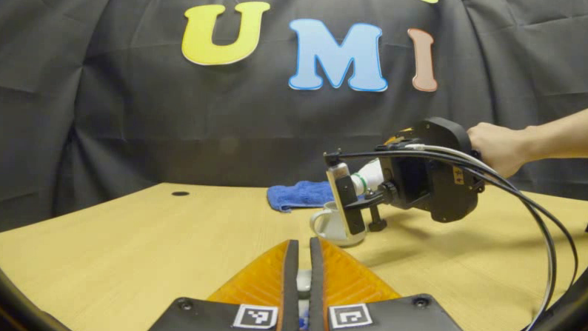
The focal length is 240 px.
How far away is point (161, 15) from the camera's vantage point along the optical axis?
669mm

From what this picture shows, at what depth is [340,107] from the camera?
2.595 ft

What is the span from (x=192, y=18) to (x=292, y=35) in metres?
0.409

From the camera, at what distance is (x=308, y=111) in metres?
0.787

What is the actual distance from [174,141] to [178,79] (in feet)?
0.812

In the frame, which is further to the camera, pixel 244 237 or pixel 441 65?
pixel 441 65

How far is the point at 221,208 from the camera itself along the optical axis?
1.922 feet

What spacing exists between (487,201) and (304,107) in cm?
66.8

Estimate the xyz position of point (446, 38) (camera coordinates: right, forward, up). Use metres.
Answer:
(0.706, 0.784, 0.643)

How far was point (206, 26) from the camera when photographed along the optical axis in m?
0.701

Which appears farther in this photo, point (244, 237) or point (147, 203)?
point (147, 203)

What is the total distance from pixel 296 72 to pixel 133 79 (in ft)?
2.056

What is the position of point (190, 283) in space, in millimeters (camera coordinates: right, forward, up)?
(-132, 251, -177)

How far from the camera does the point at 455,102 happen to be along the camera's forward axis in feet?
2.701

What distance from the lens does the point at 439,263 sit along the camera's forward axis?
26.7 centimetres

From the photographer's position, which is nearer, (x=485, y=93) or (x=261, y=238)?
(x=261, y=238)

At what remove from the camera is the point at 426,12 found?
76.2cm

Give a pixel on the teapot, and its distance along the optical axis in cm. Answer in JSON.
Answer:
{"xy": [331, 226], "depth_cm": 36.1}
